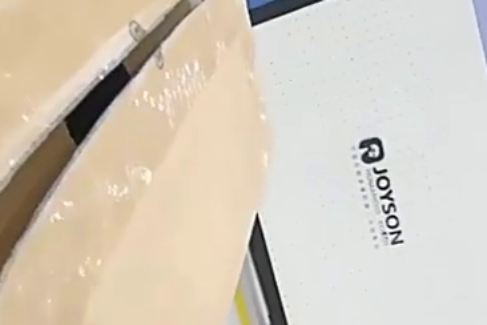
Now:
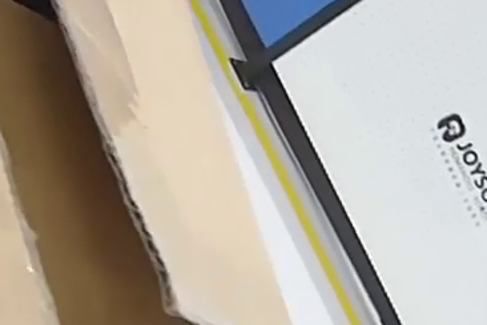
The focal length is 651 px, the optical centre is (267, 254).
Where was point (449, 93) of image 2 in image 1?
[376, 116]
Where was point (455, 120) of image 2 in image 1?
[376, 143]
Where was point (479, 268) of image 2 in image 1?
[369, 285]
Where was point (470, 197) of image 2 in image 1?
[375, 220]
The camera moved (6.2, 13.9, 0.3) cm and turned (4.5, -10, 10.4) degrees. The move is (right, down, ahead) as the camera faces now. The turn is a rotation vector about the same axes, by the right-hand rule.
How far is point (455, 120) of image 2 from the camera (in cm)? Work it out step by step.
Match in image 1: (376, 143)
Lens distortion: small
With the camera's turn undone = (376, 143) rotated by (-4.5, 10, -10.4) degrees = (477, 162)
Disparity in y = 162 - 120 = 42 px
Pixels from centre = 162 - 254 = -92 px
Depth = (focal length * move down - pixels from centre * move ahead) / disparity = (651 * 13.9 - (-92) * 0.3) / 42 = (9048.9 - (-27.6)) / 42 = 9076.5 / 42 = 216.1 cm
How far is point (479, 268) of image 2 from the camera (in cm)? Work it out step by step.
Match in image 1: (369, 285)
Lens distortion: small
With the camera's turn undone = (369, 285) rotated by (-4.5, 10, -10.4) degrees = (499, 308)
Disparity in y = 308 - 268 = 40 px
Pixels from centre = 308 - 254 = 54 px
Depth = (focal length * move down - pixels from centre * move ahead) / disparity = (651 * 13.9 - 54 * 0.3) / 40 = (9048.9 - 16.2) / 40 = 9032.7 / 40 = 225.8 cm
